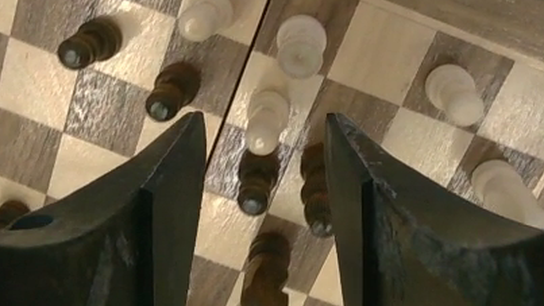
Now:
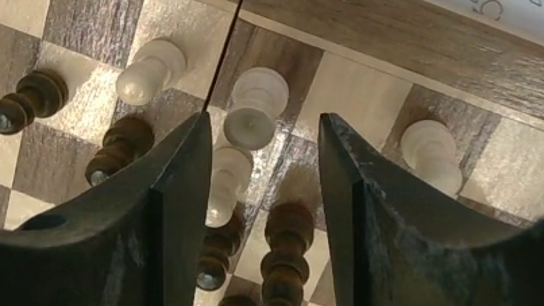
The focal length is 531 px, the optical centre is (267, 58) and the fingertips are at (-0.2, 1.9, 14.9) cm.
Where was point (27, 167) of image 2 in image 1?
[79, 111]
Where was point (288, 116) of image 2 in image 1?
[325, 60]
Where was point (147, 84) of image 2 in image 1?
[206, 21]
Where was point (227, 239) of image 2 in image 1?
[266, 174]
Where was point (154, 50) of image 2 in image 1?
out of view
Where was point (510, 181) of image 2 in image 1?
[522, 121]
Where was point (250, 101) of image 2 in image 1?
[293, 44]
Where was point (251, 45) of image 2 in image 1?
out of view
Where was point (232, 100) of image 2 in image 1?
[276, 44]
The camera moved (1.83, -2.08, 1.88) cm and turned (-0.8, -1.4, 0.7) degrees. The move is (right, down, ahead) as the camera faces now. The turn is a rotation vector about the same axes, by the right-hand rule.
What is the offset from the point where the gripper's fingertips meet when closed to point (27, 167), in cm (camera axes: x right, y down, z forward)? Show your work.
Same point in image 1: (79, 111)
Lens distortion: small
Corrected for the turn = (79, 111) rotated by (0.8, 1.4, -0.7) degrees = (94, 105)
Parallax in x = 94 - 27 = 67 px
Pixels from centre = 94 - 267 = -173 px
Depth = (focal length · move right - pixels from centre · move ahead) / parallax = (531 · 1.83 - (-173) · 1.88) / 67 = (971.73 - (-325.24)) / 67 = 1296.97 / 67 = 19.4 cm
Right of the camera = (x - centre x) · depth / focal length = (27 - 267) · 19.4 / 531 = -8.8 cm
Down from the camera = (y - centre y) · depth / focal length = (167 - 58) · 19.4 / 531 = 4.0 cm
Offset = (right, down, depth) - fingertips = (-8.8, 4.0, 19.4) - (-0.2, 1.9, 14.9) = (-8.6, 2.1, 4.5) cm
Is that point where the fingertips would close? no
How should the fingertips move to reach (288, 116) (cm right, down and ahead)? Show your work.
Same point in image 1: (325, 60)
Lens distortion: small
Corrected for the turn = (325, 60) rotated by (0.8, 1.4, -0.7) degrees = (338, 52)
Parallax in y = 52 - 116 = -64 px
Pixels from centre = 52 - 58 = -6 px
Depth = (focal length · move down - pixels from centre · move ahead) / parallax = (531 · (-2.08) - (-6) · 1.88) / (-64) = (-1104.48 - (-11.28)) / (-64) = -1093.2 / (-64) = 17.1 cm
Right of the camera = (x - centre x) · depth / focal length = (288 - 267) · 17.1 / 531 = 0.7 cm
Down from the camera = (y - centre y) · depth / focal length = (116 - 58) · 17.1 / 531 = 1.9 cm
Offset = (right, down, depth) - fingertips = (0.7, 1.9, 17.1) - (-0.2, 1.9, 14.9) = (0.9, 0.0, 2.2) cm
Is that point where the fingertips would close? maybe
